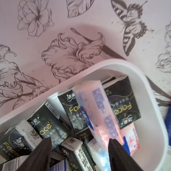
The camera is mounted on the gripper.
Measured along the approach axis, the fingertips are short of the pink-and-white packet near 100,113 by 2.7 centimeters.
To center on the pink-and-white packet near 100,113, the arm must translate right.
